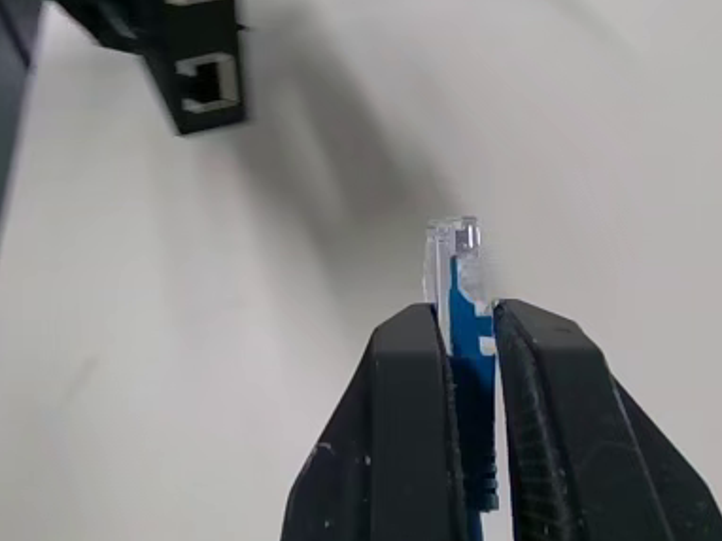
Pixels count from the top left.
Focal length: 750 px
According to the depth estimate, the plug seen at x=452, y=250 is 9.6 cm from the camera.
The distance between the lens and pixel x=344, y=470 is 6.8 cm.
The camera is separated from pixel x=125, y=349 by 23.5 cm.
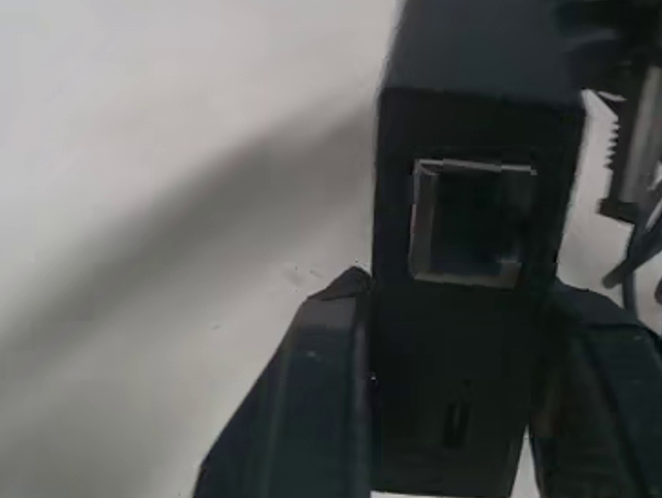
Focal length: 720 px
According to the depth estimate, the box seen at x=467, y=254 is 8.0 cm from the camera.
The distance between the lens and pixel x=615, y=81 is 17.1 cm.
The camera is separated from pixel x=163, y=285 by 20.8 cm.
